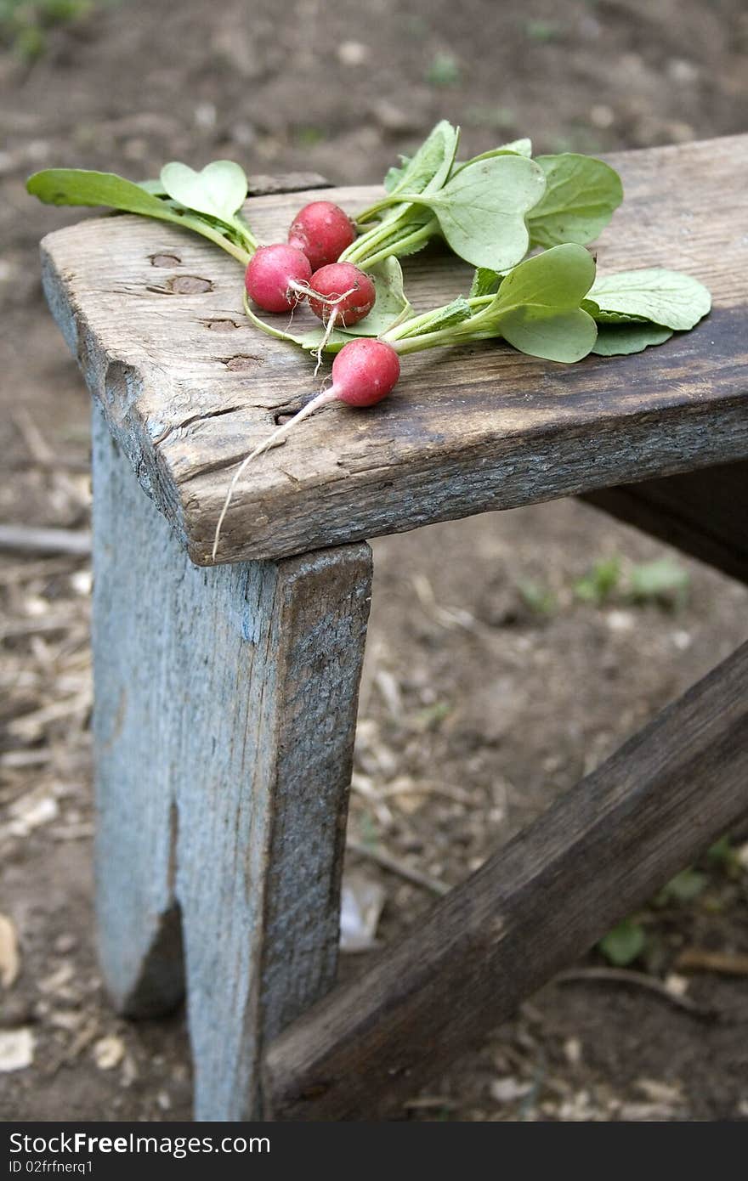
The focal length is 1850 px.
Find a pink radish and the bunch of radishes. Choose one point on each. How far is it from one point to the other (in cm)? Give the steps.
Pink radish: pixel (348, 387), depth: about 74.8 cm
Bunch of radishes: pixel (405, 223), depth: about 84.6 cm
Gap in the image plane: about 8.9 cm
Depth gap = 84.6 - 74.8 = 9.8 cm
Distance = sqrt(gap in the image plane^2 + depth gap^2) = sqrt(8.9^2 + 9.8^2) = 13.2 cm
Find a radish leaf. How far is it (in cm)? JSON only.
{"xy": [97, 193], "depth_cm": 87.3}
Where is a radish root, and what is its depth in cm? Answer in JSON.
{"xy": [266, 447], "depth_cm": 73.6}
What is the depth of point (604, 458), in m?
0.788
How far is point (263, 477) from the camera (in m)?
0.723
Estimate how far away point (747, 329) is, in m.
0.845
